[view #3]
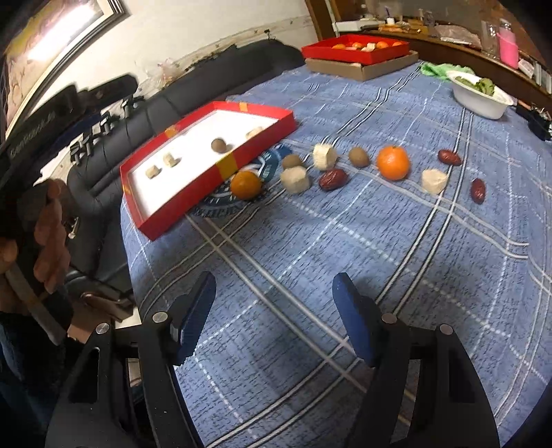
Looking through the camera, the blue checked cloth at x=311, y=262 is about 0.16 m away.
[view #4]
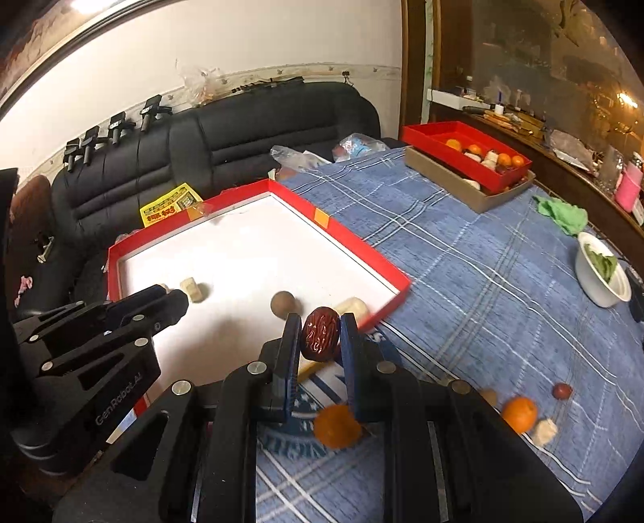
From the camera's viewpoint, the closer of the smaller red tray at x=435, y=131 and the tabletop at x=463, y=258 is the tabletop.
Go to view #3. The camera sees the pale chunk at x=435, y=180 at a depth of 0.15 m.
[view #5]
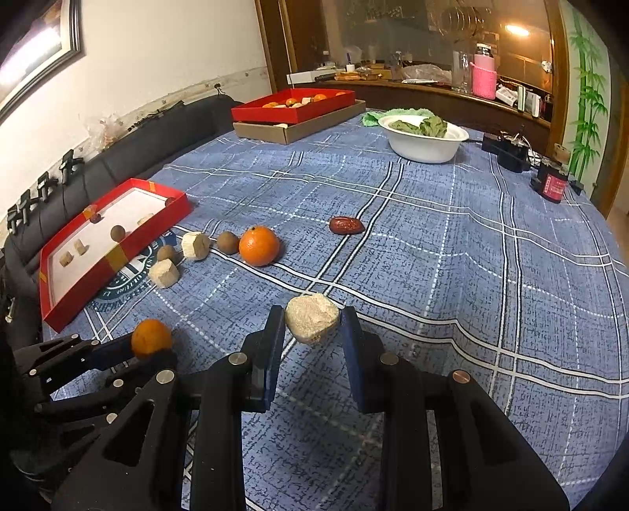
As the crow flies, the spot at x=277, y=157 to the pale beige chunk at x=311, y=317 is 0.33 m.
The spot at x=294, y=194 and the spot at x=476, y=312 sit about 0.24 m from each other.
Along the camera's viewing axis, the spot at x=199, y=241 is 0.22 m out.
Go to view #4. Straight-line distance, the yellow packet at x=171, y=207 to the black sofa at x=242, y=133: 0.47 m.
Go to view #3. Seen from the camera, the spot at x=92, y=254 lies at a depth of 0.86 m.
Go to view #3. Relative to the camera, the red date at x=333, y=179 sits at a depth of 0.19 m.
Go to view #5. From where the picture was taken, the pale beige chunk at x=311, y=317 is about 0.12 m away.
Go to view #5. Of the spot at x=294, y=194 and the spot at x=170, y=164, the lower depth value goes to the spot at x=294, y=194.
